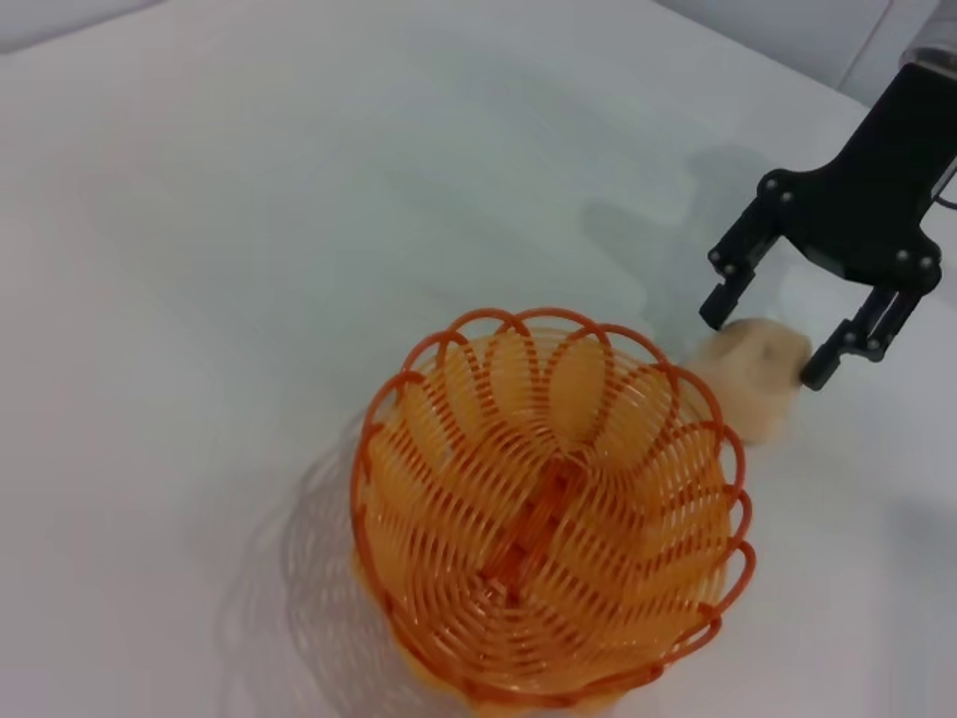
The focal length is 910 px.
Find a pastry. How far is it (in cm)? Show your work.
Location: (755, 386)
Opposite edges: (722, 331), (790, 406)
Apparent size = √((790 − 722)² + (406 − 331)²) = 101 px
Physical size ≈ 4.6 cm
Distance from the camera = focal length × physical size / apparent size = 910 × 4.6 / 101 = 41.4 cm
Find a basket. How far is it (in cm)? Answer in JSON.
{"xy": [447, 495], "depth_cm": 33.6}
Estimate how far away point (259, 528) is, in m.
0.318
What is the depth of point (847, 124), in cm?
79.2
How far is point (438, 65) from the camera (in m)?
0.630
